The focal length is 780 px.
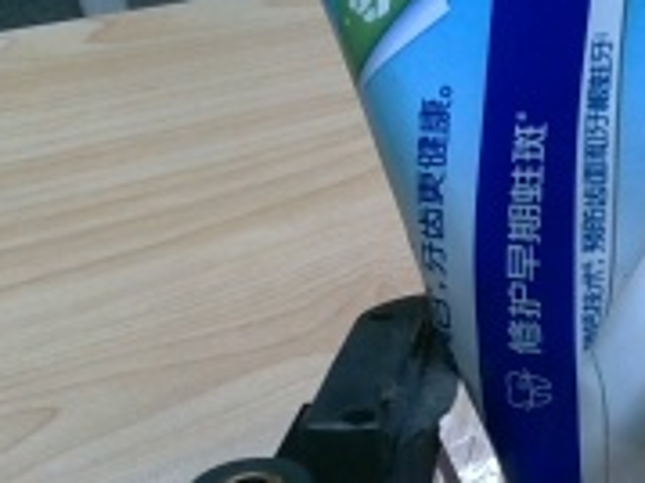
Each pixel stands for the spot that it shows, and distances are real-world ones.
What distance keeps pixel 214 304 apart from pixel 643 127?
214 mm

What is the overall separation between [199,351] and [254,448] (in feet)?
0.12

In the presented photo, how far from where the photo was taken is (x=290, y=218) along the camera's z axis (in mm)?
290

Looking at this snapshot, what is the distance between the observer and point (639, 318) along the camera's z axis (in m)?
0.07

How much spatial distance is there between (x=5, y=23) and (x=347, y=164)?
1.19 meters

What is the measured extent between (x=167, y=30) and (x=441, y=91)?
0.30 m

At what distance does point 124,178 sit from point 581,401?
25.2cm

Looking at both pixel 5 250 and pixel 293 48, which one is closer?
pixel 5 250

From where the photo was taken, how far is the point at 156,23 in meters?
0.36

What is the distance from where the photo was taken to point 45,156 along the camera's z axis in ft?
1.01

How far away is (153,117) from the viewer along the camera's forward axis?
1.056 ft

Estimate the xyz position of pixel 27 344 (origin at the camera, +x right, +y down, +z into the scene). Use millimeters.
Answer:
(-86, 32, 257)

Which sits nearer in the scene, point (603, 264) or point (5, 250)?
point (603, 264)

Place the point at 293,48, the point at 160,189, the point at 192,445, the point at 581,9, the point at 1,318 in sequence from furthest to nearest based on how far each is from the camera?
the point at 293,48, the point at 160,189, the point at 1,318, the point at 192,445, the point at 581,9

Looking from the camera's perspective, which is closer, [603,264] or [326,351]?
[603,264]

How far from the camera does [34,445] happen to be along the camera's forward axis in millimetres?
235

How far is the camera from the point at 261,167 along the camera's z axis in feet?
1.00

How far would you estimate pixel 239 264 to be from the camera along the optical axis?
0.906 ft

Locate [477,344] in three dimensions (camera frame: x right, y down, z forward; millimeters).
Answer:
(15, 10, 73)

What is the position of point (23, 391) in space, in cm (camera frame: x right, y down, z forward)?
(-8.4, 4.4, 24.7)

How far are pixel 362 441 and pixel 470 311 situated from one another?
0.02 metres

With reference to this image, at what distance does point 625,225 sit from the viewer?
0.07 m

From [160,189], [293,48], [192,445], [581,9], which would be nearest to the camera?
[581,9]
